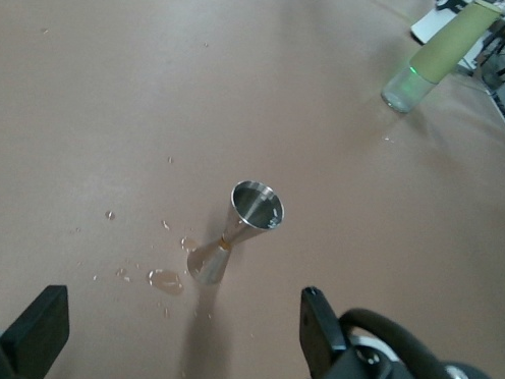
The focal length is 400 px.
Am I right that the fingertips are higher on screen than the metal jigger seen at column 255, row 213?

No.

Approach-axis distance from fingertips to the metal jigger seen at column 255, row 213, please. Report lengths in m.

0.174 m.

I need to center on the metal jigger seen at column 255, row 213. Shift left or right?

Right.

